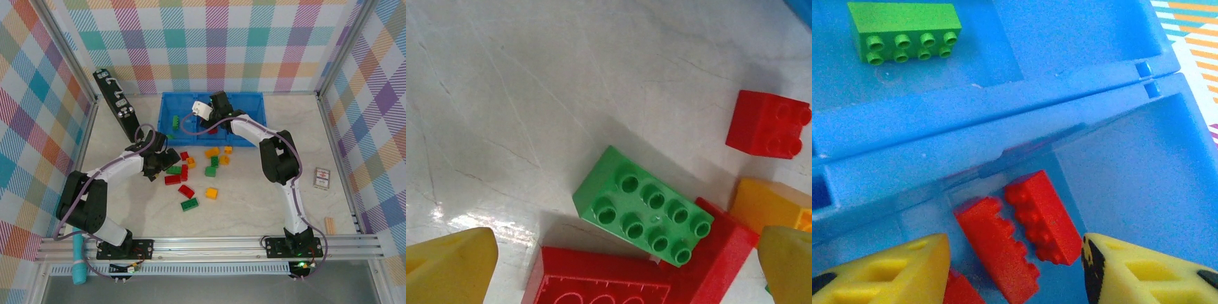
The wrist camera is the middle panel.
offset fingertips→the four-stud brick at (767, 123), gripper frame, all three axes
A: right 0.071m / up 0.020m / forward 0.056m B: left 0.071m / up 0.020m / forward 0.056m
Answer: A
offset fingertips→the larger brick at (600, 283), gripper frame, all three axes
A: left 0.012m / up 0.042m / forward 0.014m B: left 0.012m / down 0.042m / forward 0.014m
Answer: B
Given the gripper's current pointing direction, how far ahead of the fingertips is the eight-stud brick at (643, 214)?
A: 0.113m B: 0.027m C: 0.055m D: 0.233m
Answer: B
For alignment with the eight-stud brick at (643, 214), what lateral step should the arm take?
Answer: Right 0.007m.
